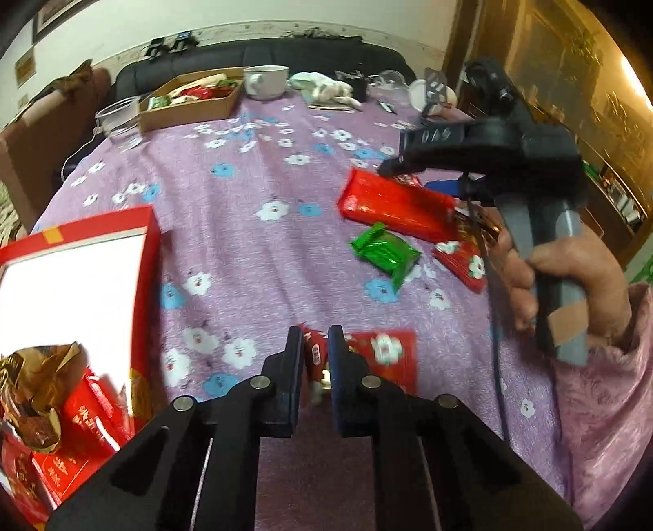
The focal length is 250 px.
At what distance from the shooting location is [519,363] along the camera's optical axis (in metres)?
0.138

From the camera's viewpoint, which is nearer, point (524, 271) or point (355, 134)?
point (524, 271)

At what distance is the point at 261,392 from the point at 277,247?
0.125 meters

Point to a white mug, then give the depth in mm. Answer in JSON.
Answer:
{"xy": [265, 82], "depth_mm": 362}

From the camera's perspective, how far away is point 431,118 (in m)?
0.436

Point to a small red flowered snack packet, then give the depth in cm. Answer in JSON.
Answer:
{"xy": [384, 355], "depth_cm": 13.1}

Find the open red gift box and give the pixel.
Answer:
[78,286]

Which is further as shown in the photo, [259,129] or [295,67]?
[295,67]

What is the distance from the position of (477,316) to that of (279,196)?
0.642 ft

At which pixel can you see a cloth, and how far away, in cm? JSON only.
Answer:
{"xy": [327, 88], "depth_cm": 36.6}

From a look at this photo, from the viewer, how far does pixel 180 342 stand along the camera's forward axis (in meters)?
0.125

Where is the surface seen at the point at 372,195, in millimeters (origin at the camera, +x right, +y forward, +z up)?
(50, 206, 62)

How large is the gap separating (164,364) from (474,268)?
0.228 metres

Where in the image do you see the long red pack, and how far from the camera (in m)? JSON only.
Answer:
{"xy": [392, 204], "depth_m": 0.202}

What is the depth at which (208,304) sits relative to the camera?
0.152 m

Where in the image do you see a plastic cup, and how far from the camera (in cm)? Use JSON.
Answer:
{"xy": [121, 123], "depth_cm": 24.1}

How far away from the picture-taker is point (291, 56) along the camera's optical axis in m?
1.005

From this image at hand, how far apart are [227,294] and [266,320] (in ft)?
0.104

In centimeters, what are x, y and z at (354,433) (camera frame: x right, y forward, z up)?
(1.3, 6.5, -5.1)

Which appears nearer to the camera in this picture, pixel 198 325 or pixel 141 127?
pixel 198 325

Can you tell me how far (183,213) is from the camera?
19.7cm

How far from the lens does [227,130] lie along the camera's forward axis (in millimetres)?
302

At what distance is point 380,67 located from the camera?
1.102 metres
